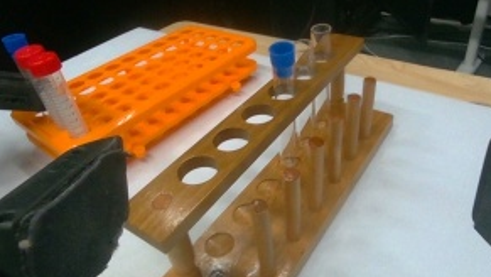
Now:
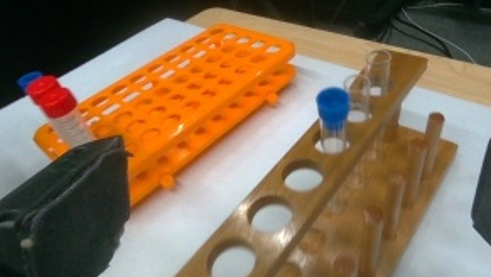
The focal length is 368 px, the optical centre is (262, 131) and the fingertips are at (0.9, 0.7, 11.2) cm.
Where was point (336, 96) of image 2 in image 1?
[284, 46]
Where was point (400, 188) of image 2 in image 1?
[339, 127]
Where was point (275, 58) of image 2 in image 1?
[238, 51]
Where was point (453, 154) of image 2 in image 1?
[389, 122]
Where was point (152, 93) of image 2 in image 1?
[126, 79]
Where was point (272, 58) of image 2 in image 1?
[235, 51]
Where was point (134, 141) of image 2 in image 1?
[107, 114]
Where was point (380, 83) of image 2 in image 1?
[323, 57]
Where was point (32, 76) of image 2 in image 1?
[18, 41]
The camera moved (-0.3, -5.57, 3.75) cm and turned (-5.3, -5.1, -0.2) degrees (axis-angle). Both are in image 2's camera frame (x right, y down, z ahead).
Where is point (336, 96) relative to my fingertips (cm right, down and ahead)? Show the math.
Same point in image 1: (284, 46)
Lens distortion: small
Without the rotation = (284, 46) rotated by (5.3, 5.1, 0.2) degrees = (319, 8)
Parallax in y = 8 - 96 = -88 px
Pixels from centre = 8 - 131 = -123 px
Depth = (focal length * move down - pixels from centre * move ahead) / parallax = (368 * (-5.57) - (-123) * 3.75) / (-88) = (-2049.76 - (-461.25)) / (-88) = -1588.51 / (-88) = 18.1 cm
Right of the camera = (x - centre x) * depth / focal length = (336 - 262) * 18.1 / 368 = 3.6 cm
Down from the camera = (y - centre y) * depth / focal length = (96 - 131) * 18.1 / 368 = -1.7 cm
Offset = (right, down, depth) - fingertips = (3.6, -1.7, 18.1) - (0.9, 0.7, 11.2) = (2.7, -2.4, 6.9) cm
Between the fingers? no
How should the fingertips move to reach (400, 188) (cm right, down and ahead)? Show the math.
Same point in image 1: (339, 127)
Lens distortion: small
Without the rotation = (339, 127) rotated by (5.3, 5.1, 0.2) degrees = (375, 93)
Parallax in y = 93 - 188 = -95 px
Pixels from centre = 93 - 131 = -38 px
Depth = (focal length * move down - pixels from centre * move ahead) / parallax = (368 * (-5.57) - (-38) * 3.75) / (-95) = (-2049.76 - (-142.5)) / (-95) = -1907.26 / (-95) = 20.1 cm
Right of the camera = (x - centre x) * depth / focal length = (400 - 262) * 20.1 / 368 = 7.5 cm
Down from the camera = (y - centre y) * depth / focal length = (188 - 131) * 20.1 / 368 = 3.1 cm
Offset = (right, down, depth) - fingertips = (7.5, 3.1, 20.1) - (0.9, 0.7, 11.2) = (6.6, 2.4, 8.9) cm
Between the fingers? no
